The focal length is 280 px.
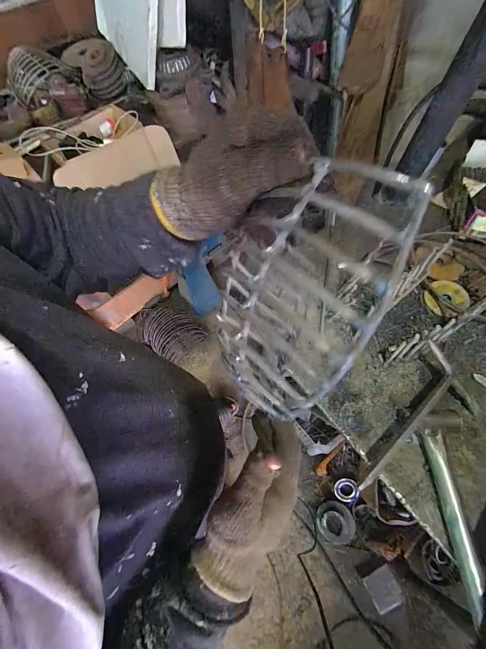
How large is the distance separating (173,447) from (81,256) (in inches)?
8.63

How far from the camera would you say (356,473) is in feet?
3.404

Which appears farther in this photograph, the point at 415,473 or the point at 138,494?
the point at 415,473

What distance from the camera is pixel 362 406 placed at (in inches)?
15.78

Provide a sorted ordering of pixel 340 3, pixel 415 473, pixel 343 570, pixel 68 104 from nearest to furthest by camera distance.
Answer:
pixel 415 473, pixel 340 3, pixel 343 570, pixel 68 104

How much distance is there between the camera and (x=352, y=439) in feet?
1.242

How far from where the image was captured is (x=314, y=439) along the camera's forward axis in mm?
1028

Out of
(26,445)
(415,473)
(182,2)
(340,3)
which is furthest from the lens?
(340,3)

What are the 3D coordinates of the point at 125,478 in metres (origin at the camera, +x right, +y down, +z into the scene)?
(-0.094, 0.123, 0.221)

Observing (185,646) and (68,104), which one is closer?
(185,646)

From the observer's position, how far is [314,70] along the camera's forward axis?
38.15 inches

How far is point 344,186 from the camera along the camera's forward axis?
15.7 centimetres

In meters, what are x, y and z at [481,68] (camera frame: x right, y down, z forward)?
(0.332, -0.356, 0.384)

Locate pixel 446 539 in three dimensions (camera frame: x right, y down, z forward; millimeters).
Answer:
(242, 255, 328)

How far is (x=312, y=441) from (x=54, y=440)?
1011 mm

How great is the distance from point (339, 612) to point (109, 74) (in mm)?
2085

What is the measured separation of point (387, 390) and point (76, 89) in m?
1.478

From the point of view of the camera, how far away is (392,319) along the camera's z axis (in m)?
0.463

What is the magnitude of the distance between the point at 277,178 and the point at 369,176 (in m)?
0.055

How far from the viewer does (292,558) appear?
1018mm

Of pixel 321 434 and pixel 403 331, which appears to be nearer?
pixel 403 331

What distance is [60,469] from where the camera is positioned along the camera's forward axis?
0.528ft

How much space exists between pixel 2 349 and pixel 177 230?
0.545ft
